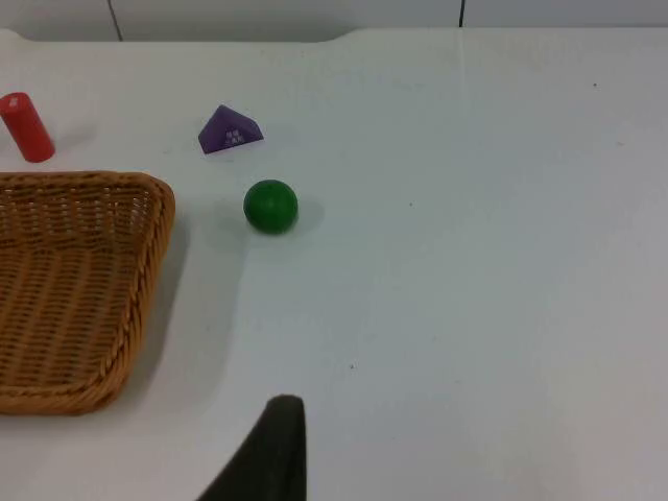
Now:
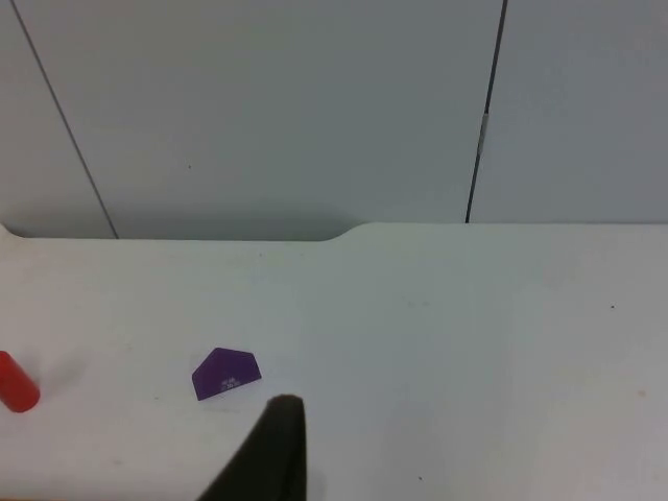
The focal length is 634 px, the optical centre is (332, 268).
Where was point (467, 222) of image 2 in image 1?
[460, 27]
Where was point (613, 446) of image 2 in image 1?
[591, 178]
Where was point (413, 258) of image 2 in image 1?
[408, 53]
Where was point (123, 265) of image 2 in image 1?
[130, 61]
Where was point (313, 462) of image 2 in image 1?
[313, 195]
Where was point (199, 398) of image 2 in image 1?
[206, 152]
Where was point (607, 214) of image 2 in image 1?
[593, 14]
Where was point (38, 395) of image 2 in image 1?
[53, 150]
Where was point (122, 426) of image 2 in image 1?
[133, 171]
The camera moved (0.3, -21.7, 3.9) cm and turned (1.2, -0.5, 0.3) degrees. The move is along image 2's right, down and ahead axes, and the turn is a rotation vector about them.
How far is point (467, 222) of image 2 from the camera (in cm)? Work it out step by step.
Match in image 1: (460, 27)
Lens distortion: small
Without the rotation = (460, 27) rotated by (-1.2, 0.5, -0.3) degrees = (464, 41)
Disparity in y = 41 − 222 = -181 px
Pixels from centre = 41 − 268 = -227 px
Depth = (focal length × move down − pixels from centre × move ahead) / disparity = (634 × (-21.7) − (-227) × 3.9) / (-181) = (-13757.8 − (-885.3)) / (-181) = -12872.5 / (-181) = 71.1 cm
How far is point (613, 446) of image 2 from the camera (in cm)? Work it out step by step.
Match in image 1: (591, 178)
Lens distortion: small
Without the rotation = (591, 178) rotated by (-1.2, 0.5, -0.3) degrees = (596, 190)
Disparity in y = 190 − 446 = -256 px
Pixels from centre = 190 − 268 = -78 px
Depth = (focal length × move down − pixels from centre × move ahead) / disparity = (634 × (-21.7) − (-78) × 3.9) / (-256) = (-13757.8 − (-304.2)) / (-256) = -13453.6 / (-256) = 52.6 cm
